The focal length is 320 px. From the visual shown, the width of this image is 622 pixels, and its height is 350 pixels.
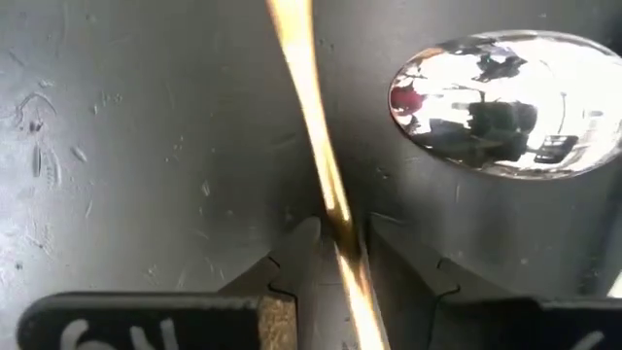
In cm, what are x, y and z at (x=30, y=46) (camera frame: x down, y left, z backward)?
(-4.4, 9.5, -10.5)

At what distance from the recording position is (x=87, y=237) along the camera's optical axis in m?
0.114

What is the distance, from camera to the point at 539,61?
0.085m

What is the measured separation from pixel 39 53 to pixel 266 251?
10.2 centimetres

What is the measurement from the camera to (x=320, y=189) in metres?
0.106

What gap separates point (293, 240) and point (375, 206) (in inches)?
1.40

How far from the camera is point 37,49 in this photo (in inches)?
4.14

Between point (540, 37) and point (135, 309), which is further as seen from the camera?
point (540, 37)

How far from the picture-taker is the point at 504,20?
95mm

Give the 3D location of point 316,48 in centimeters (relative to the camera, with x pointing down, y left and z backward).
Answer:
(-4.1, -0.1, -10.0)

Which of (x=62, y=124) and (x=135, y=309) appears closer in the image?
(x=135, y=309)

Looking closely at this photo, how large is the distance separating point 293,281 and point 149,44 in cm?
9.1

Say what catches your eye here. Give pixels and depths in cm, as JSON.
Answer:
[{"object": "silver spoon", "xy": [505, 102], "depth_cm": 8.8}, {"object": "gold knife", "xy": [311, 126], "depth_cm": 10.3}]

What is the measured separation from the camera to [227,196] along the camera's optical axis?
4.27 inches

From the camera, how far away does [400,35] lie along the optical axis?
97 mm

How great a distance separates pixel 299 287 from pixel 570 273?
0.324ft

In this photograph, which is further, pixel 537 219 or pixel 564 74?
pixel 537 219

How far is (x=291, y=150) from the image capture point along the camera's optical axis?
10.5cm
